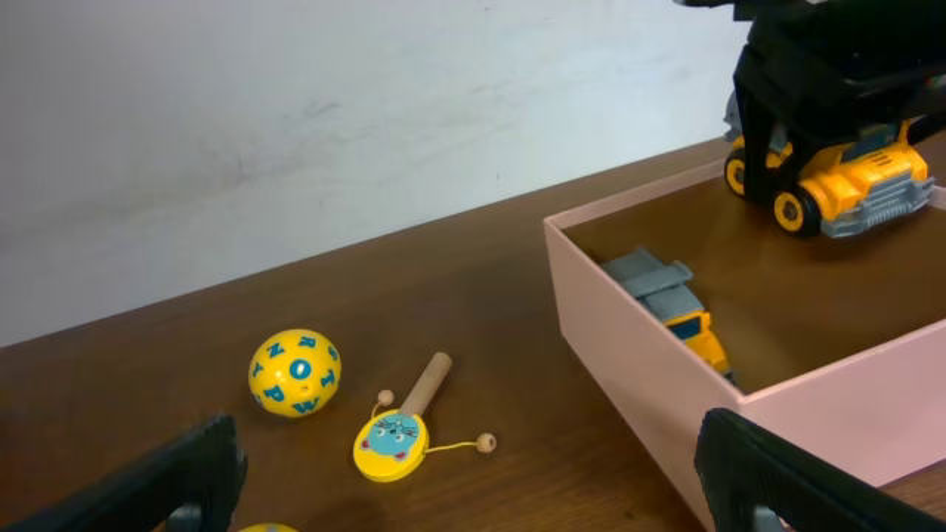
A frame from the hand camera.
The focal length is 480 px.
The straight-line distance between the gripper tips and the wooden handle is 26 cm.
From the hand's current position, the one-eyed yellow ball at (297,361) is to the left.
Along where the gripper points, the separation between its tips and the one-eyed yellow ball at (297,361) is 20 cm.
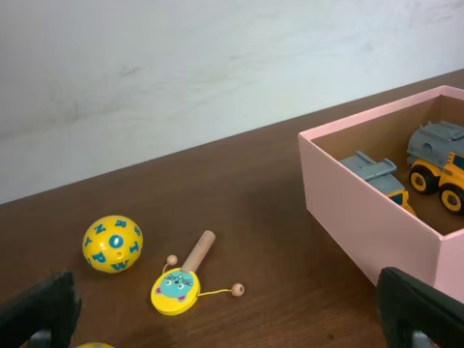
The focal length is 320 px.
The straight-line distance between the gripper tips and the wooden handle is 25 cm.
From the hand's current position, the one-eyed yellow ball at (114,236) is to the left.
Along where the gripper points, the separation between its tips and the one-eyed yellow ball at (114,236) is 20 cm.
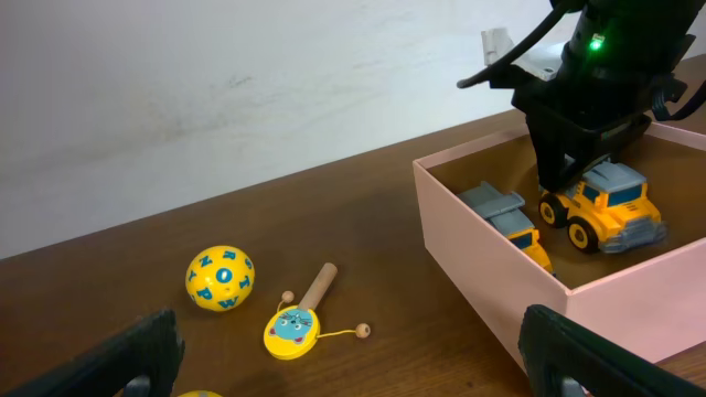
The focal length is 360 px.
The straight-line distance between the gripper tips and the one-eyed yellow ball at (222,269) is 27 cm.
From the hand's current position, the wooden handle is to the left.
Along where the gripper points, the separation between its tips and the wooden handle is 20 cm.
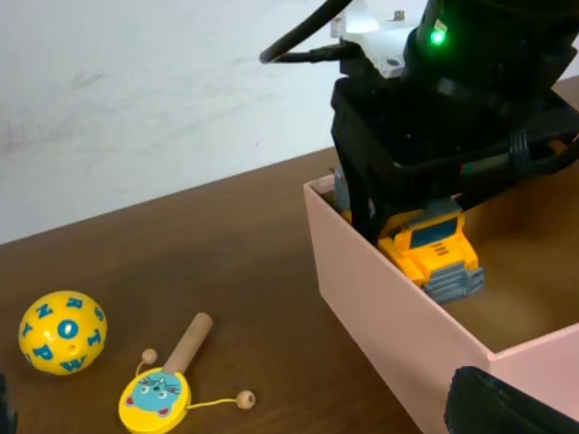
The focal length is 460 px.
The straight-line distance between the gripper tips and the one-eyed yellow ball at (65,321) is 27 cm.
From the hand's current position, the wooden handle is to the left.
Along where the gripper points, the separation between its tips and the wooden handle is 21 cm.
